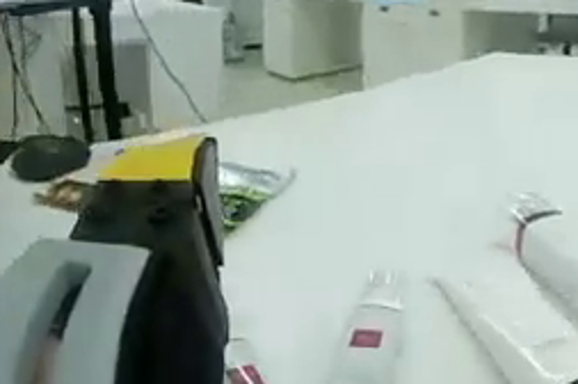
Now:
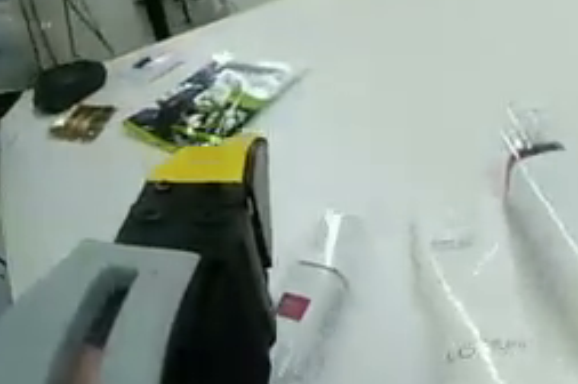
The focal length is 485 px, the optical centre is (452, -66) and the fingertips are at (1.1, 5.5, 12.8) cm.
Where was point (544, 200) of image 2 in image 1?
[560, 242]
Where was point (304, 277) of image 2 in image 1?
[371, 316]
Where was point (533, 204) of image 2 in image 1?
[546, 252]
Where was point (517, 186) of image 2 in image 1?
[529, 242]
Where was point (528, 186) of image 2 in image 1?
[540, 239]
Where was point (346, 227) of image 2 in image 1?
[395, 277]
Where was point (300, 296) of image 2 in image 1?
[371, 330]
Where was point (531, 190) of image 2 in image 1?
[543, 242]
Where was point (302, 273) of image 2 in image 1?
[368, 312]
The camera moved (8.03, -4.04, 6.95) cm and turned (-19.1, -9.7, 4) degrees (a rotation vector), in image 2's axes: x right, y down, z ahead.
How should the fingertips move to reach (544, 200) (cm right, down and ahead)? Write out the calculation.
Same point in image 1: (560, 242)
Lens distortion: too large to triangulate
Estimated depth ≈ 22.7 cm
Right of the camera ≈ 4.9 cm
Down from the camera ≈ 14.1 cm
From the fingertips = (right, down, depth) - fingertips = (4.9, 14.1, 22.7) - (1.1, 5.5, 12.8) = (3.8, 8.6, 9.9) cm
Would the fingertips close on that exact spot? no
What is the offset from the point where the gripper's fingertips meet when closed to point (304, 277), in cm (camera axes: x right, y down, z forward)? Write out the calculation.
Same point in image 1: (371, 316)
Lens distortion: too large to triangulate
Estimated depth ≈ 18.6 cm
Right of the camera ≈ -7.3 cm
Down from the camera ≈ 16.9 cm
From the fingertips = (right, down, depth) - fingertips = (-7.3, 16.9, 18.6) - (1.1, 5.5, 12.8) = (-8.4, 11.4, 5.8) cm
Would the fingertips close on that exact spot? no
